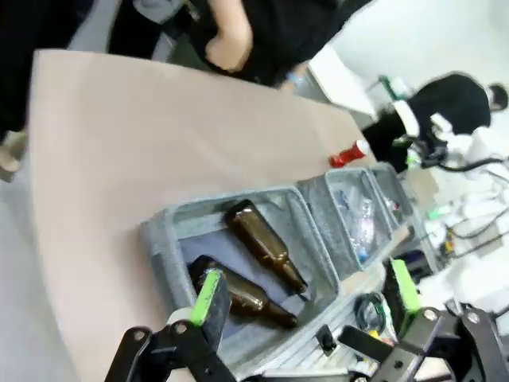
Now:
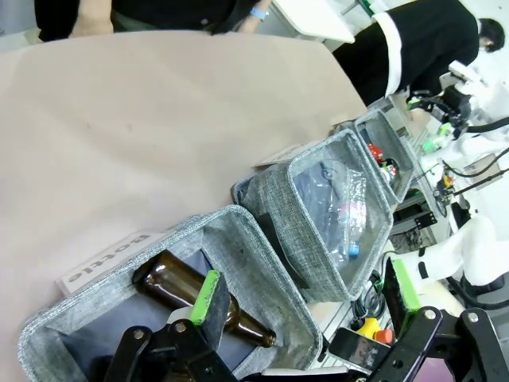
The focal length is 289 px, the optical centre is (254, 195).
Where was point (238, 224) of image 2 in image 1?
[291, 201]
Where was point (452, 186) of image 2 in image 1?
[453, 251]
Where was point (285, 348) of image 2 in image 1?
[311, 301]
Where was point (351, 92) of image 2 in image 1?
[368, 152]
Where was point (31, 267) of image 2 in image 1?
[155, 193]
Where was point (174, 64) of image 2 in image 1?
[249, 104]
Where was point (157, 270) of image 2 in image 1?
[245, 211]
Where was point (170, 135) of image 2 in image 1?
[247, 147]
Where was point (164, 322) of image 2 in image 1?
[236, 255]
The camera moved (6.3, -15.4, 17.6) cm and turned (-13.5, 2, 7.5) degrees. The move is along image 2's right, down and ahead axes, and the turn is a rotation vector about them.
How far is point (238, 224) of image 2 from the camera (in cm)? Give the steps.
Match in image 1: (291, 201)
Lens distortion: small
Without the rotation = (291, 201) rotated by (13.5, -2, -7.5) degrees = (278, 128)
Shift in y = 128 - 224 = -96 px
Pixels from centre = 128 - 195 = -67 px
Depth = (focal length * move down - pixels from centre * move ahead) / shift = (289 * (-15.4) - (-67) * 17.6) / (-96) = (-4450.6 - (-1179.2)) / (-96) = -3271.4 / (-96) = 34.1 cm
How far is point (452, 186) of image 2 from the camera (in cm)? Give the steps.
Match in image 1: (453, 251)
Lens distortion: too large to triangulate
Estimated depth ~ 173.8 cm
